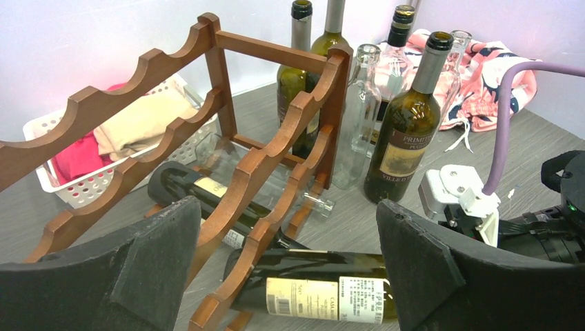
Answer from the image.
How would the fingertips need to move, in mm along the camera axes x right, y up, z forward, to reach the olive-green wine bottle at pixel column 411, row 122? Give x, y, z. (161, 78, 246)
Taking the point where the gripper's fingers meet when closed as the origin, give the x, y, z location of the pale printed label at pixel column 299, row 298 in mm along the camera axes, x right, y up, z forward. (10, -122, 169)
